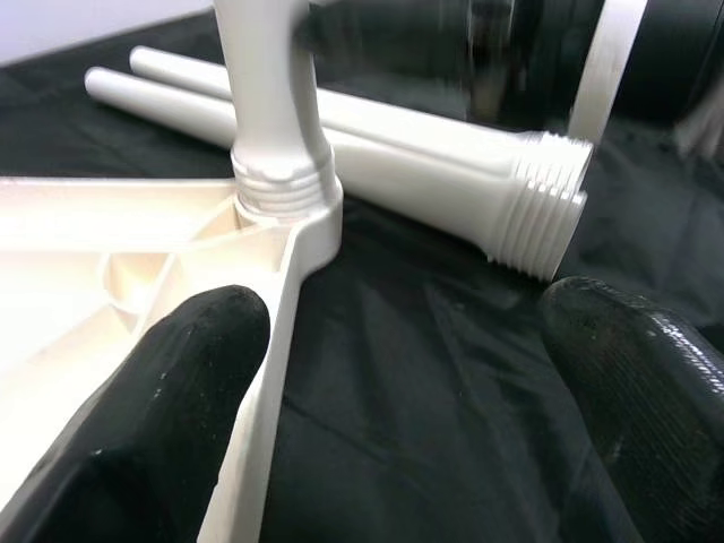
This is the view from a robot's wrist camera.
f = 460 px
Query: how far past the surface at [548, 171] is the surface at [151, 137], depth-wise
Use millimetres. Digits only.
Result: 148
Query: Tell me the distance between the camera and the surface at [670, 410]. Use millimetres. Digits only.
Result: 62
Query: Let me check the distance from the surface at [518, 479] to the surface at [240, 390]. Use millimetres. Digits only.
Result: 150
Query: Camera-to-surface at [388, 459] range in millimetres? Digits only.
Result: 198
